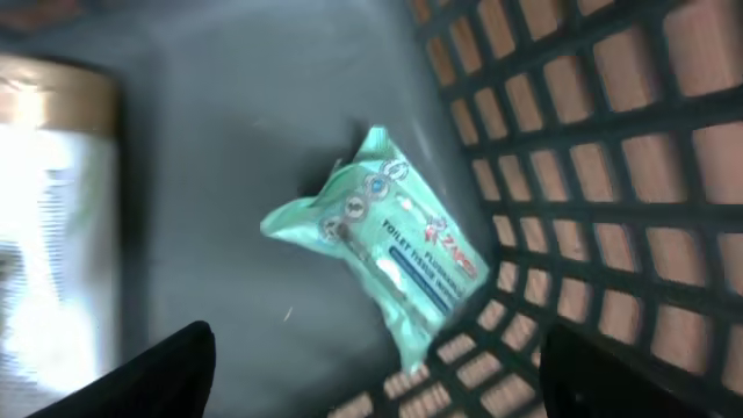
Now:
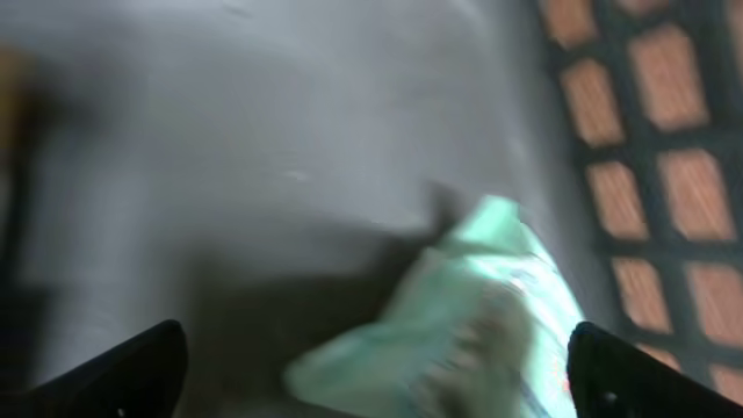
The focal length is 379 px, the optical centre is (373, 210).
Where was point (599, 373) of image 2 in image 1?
on the gripper
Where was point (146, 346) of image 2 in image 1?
on the gripper
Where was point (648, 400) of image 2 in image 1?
on the gripper
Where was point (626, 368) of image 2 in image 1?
on the gripper
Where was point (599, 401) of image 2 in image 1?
on the gripper
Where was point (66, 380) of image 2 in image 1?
on the gripper
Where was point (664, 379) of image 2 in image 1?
on the gripper
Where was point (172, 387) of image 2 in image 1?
on the gripper
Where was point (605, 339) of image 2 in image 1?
on the gripper
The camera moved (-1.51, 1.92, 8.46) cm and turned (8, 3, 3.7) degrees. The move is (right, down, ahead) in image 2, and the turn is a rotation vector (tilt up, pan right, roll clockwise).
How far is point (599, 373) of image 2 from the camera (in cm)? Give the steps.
Same point in image 1: it moves with the camera, so can't triangulate
Depth ≈ 7.7 cm
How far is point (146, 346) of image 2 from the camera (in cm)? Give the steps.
Same point in image 1: it moves with the camera, so can't triangulate
Depth ≈ 8.0 cm
